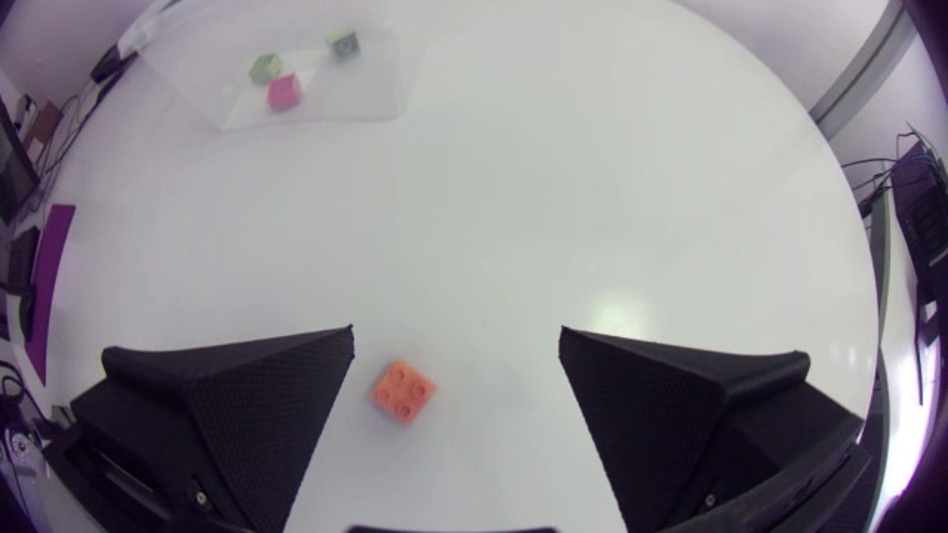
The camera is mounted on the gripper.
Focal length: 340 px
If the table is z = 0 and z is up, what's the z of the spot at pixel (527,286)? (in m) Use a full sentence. Relative to the table, the height of the spot at pixel (527,286) is 0.000 metres.
